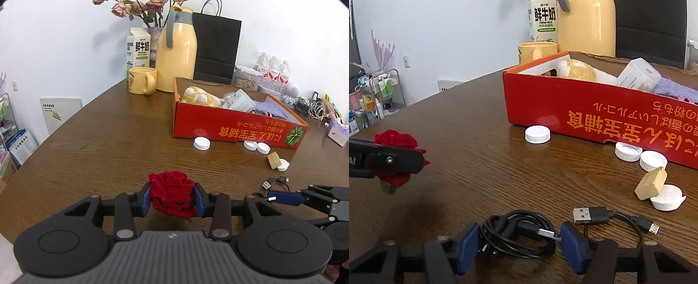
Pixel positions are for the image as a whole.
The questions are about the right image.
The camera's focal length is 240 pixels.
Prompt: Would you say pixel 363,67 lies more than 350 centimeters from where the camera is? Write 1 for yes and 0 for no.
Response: 0

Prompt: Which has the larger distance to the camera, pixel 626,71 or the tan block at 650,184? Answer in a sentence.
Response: That's pixel 626,71.

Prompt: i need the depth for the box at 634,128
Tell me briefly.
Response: Roughly 23.5 centimeters.

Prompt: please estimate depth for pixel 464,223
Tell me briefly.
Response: 18.0 centimeters from the camera.

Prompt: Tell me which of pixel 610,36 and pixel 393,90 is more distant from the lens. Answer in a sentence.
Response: Pixel 393,90 is farther.

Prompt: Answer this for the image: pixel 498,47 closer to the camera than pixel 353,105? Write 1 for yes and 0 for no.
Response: 1

